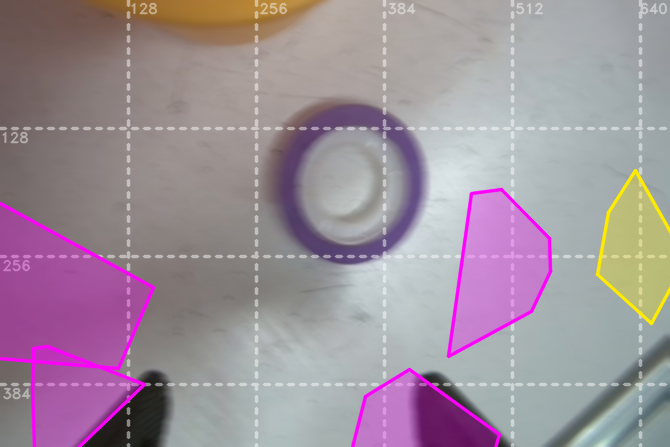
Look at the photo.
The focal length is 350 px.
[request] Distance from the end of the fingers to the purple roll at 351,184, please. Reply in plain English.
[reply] Approximately 69 mm.
